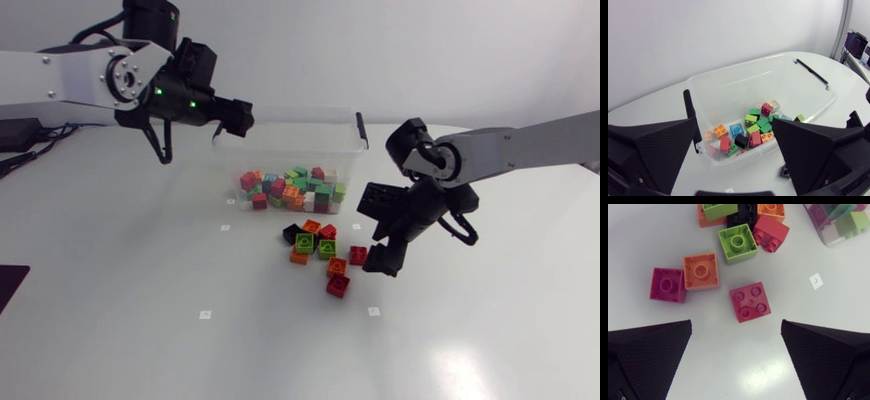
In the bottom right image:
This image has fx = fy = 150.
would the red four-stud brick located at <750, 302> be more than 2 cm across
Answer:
Yep.
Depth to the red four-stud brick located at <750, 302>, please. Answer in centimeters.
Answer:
Looking through the camera, the red four-stud brick located at <750, 302> is about 14.0 cm away.
